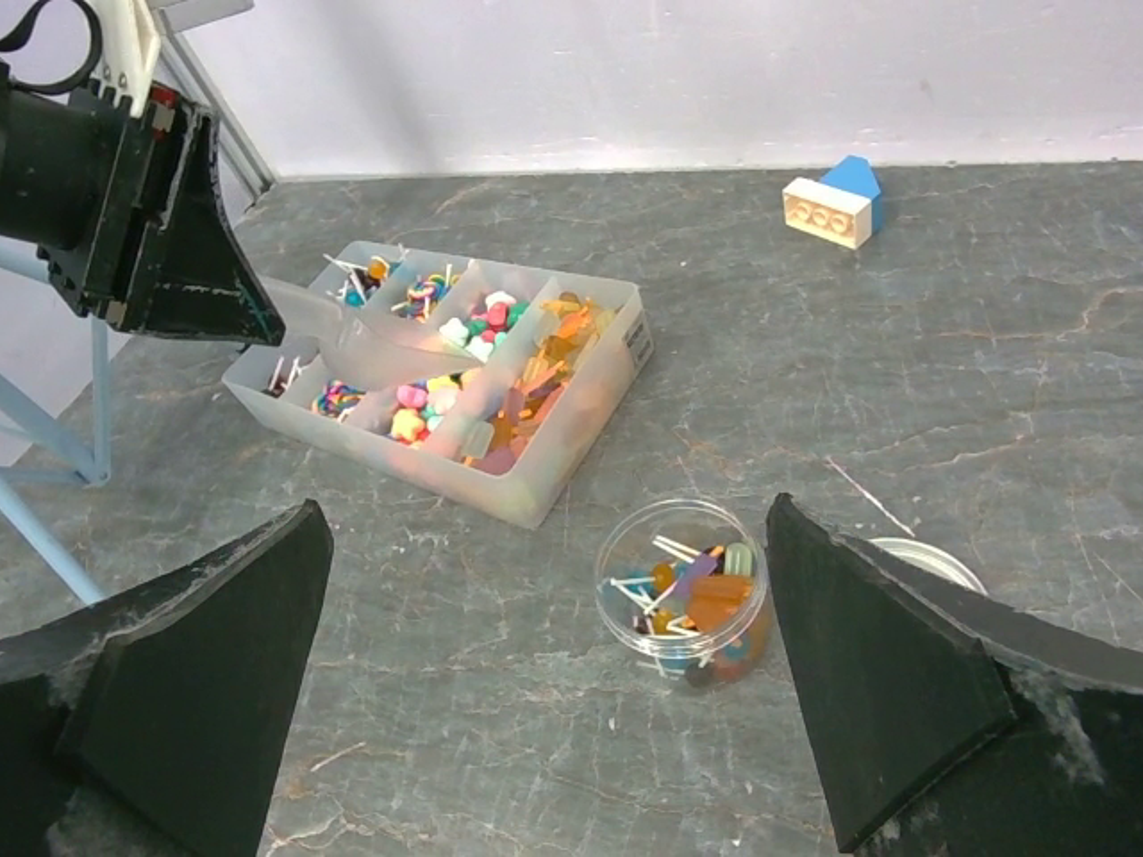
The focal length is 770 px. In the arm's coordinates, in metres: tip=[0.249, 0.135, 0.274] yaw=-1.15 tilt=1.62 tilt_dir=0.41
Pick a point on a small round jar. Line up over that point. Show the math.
Small round jar: at (697, 629)
Where the gripper would land: (729, 854)
Error right in the picture: about 0.002 m
Error up in the picture: about 0.093 m
Picture right, in the arm's axes = (cos(yaw), sin(yaw)) = (cos(-1.15), sin(-1.15)) = (0.408, -0.913)
Picture up, in the arm's axes = (-sin(yaw), cos(yaw)) = (0.913, 0.408)
Move = error right * picture right + error up * picture up = 0.002 * (0.408, -0.913) + 0.093 * (0.913, 0.408) = (0.086, 0.036) m
Goal = tip + move = (0.249, 0.135) + (0.086, 0.036) = (0.335, 0.171) m
Distance to move = sqrt(0.086^2 + 0.036^2) = 0.093 m
Lined up before the move (within 0.02 m)? 0.093 >= 0.02, so no
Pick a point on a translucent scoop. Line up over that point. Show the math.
Translucent scoop: at (354, 331)
Where the gripper would land: (729, 854)
Error right in the picture: about -0.158 m
Error up in the picture: about 0.251 m
Picture right, in the arm's axes = (cos(yaw), sin(yaw)) = (cos(-1.15), sin(-1.15)) = (0.408, -0.913)
Picture up, in the arm's axes = (-sin(yaw), cos(yaw)) = (0.913, 0.408)
Move = error right * picture right + error up * picture up = -0.158 * (0.408, -0.913) + 0.251 * (0.913, 0.408) = (0.165, 0.247) m
Goal = tip + move = (0.249, 0.135) + (0.165, 0.247) = (0.414, 0.382) m
Distance to move = sqrt(0.165^2 + 0.247^2) = 0.297 m
Lined up before the move (within 0.02 m)? 0.297 >= 0.02, so no
